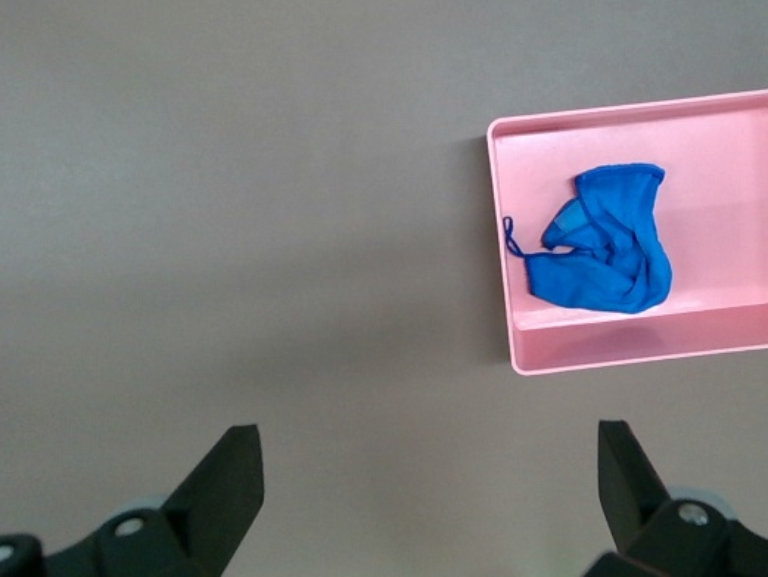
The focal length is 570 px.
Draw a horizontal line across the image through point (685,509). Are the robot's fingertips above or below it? above
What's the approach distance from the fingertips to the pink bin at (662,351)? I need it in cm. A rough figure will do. 38
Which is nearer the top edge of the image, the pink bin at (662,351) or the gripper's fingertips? the pink bin at (662,351)
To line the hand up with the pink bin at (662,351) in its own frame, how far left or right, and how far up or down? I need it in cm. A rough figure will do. right: 20, down: 11
